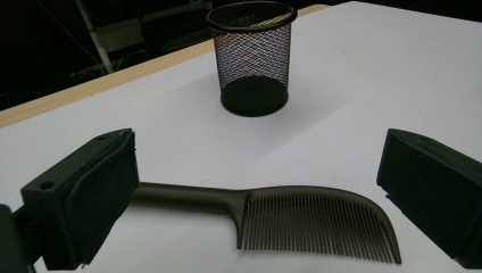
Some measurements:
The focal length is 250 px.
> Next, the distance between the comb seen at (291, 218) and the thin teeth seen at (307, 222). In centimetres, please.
1.1 centimetres
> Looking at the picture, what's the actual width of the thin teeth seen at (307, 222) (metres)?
0.040 metres
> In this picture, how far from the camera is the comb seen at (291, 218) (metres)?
0.177 metres
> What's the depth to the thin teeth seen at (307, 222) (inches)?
6.9 inches
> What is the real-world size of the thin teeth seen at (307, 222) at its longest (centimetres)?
9.7 centimetres
